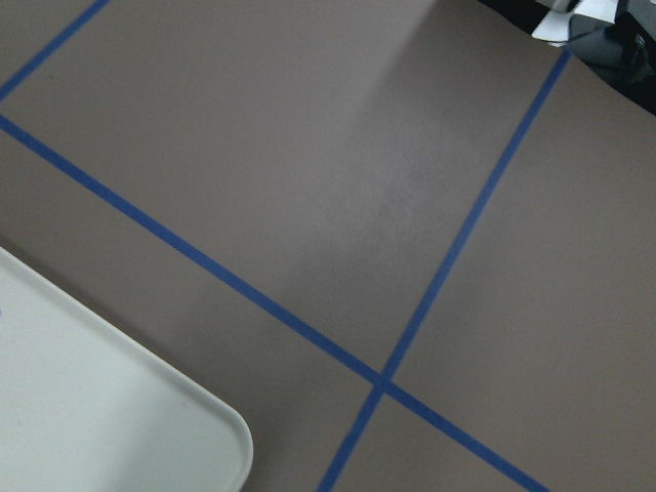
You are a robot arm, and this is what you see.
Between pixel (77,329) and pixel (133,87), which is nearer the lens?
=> Pixel (77,329), it seems.
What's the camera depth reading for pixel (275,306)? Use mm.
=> 402 millimeters or so.
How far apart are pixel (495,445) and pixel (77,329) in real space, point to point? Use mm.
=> It comes to 350 millimeters.
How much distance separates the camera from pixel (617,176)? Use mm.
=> Roughly 490 millimeters.
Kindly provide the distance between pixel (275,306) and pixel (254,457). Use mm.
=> Roughly 118 millimeters in a straight line.
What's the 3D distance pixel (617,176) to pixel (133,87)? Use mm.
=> I'd say 497 millimeters.
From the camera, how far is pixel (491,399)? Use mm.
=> Maybe 399 millimeters.
